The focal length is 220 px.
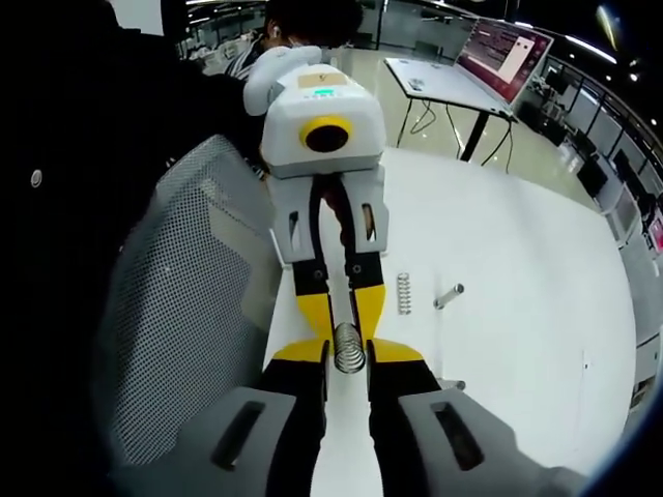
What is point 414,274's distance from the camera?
0.281m

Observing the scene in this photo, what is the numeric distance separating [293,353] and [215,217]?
0.179m

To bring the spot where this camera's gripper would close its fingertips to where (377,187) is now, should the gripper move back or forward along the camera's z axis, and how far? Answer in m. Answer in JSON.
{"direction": "forward", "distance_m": 0.021}

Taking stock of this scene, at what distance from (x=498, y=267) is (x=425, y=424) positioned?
1.103 ft

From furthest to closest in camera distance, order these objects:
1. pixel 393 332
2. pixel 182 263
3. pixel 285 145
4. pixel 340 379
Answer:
pixel 393 332
pixel 340 379
pixel 182 263
pixel 285 145

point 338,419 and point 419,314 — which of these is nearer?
point 338,419

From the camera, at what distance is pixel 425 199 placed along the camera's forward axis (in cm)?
35.5

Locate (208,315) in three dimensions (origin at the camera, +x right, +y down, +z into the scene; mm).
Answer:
(-137, 73, 193)

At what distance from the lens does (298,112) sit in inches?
3.37

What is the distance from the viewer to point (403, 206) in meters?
0.344

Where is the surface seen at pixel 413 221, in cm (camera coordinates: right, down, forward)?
(11.6, -3.9, 32.9)

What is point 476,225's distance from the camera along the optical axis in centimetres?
32.8

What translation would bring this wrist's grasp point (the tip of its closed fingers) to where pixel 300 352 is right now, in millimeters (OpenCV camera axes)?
(-22, -12, -34)

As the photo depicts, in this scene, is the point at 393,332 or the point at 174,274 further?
the point at 393,332

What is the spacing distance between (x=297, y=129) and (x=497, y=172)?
0.539m

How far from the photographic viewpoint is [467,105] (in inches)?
12.53

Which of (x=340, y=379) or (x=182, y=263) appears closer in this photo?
(x=182, y=263)

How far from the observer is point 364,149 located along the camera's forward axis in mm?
118

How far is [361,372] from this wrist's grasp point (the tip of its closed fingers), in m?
0.122

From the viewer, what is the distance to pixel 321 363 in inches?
3.27

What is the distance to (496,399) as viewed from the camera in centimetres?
17.8

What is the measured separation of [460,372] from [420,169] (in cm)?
36.3

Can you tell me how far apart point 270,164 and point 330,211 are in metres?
0.221

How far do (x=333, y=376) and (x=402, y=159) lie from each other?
0.401 metres

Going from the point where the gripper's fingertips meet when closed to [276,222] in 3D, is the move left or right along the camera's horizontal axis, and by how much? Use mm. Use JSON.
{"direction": "left", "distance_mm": 46}

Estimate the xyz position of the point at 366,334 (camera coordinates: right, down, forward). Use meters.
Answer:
(0.017, 0.059, 0.135)

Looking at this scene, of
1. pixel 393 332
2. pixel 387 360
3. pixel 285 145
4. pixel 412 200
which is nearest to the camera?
pixel 387 360
